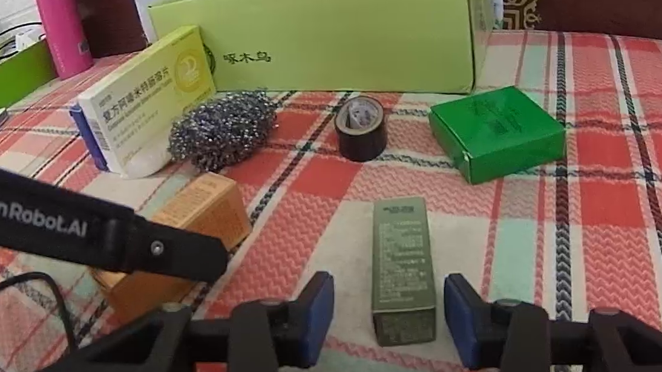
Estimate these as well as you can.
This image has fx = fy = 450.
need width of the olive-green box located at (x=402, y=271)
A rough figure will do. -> 2 centimeters.
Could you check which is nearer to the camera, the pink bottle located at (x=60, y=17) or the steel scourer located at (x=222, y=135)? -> The steel scourer.
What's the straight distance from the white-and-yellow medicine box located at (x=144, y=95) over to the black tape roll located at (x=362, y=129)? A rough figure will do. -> 17 centimeters.
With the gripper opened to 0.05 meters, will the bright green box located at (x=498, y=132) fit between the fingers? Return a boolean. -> False
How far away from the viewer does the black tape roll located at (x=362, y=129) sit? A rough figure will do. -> 26 centimeters.
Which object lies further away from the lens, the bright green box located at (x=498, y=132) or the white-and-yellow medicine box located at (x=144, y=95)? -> The white-and-yellow medicine box.
